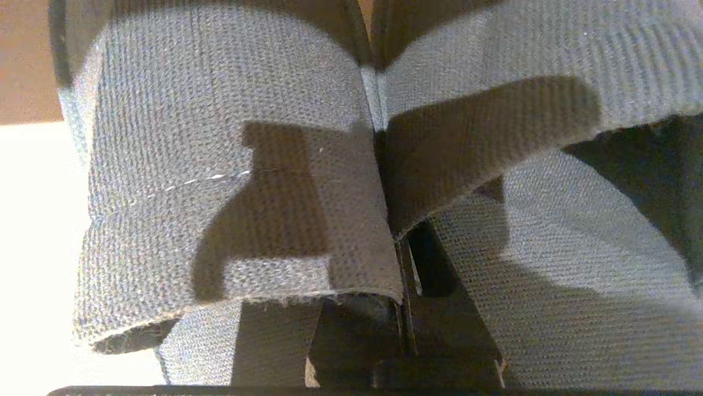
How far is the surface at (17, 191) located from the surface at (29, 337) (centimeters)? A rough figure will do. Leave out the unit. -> 11
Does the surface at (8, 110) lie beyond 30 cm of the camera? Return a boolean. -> False
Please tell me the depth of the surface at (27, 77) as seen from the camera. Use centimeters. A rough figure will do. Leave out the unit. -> 16
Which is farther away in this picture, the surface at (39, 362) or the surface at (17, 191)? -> surface at (39, 362)
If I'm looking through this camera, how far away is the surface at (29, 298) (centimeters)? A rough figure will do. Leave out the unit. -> 21
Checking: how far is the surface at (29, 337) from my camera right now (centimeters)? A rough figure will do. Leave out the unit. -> 20
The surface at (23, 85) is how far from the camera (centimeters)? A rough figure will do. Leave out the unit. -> 16
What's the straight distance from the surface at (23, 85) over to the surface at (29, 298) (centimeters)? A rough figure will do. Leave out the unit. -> 13
